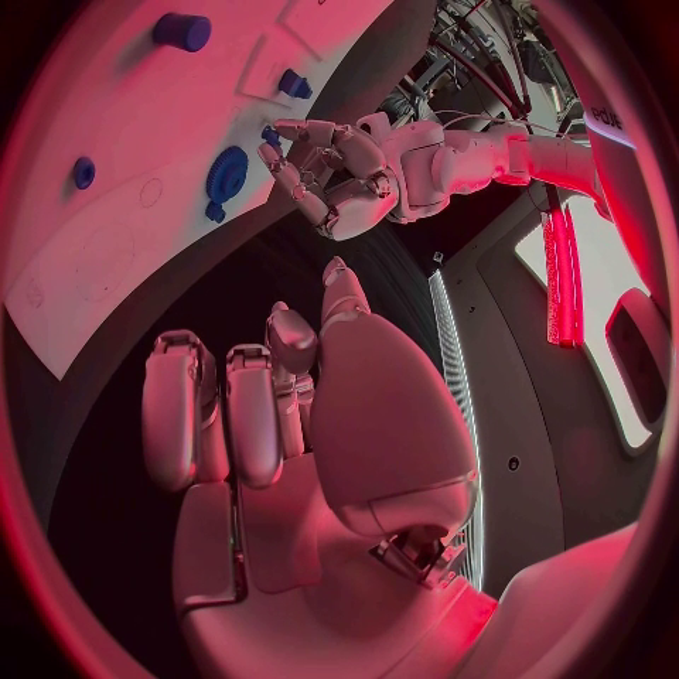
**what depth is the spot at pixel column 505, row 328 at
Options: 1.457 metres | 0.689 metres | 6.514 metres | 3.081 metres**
1.457 metres

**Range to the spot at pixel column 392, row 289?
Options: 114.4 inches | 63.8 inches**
63.8 inches

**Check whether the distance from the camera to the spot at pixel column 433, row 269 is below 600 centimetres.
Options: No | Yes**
Yes

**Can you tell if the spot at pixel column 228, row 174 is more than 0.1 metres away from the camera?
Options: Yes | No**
Yes

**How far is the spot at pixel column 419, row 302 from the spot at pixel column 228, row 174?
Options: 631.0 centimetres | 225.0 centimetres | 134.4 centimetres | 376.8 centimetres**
225.0 centimetres

